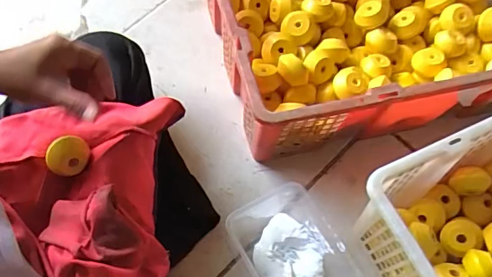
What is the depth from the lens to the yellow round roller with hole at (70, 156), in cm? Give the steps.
Edges: (44, 156), (90, 156)
Physical span across the line of sight ~ 5.2 cm
Apparent span = 90 - 44 = 46 px
Focal length ~ 440 px
Distance from the camera = focal length * physical span / apparent span = 440 * 5.2 / 46 = 49.7 cm
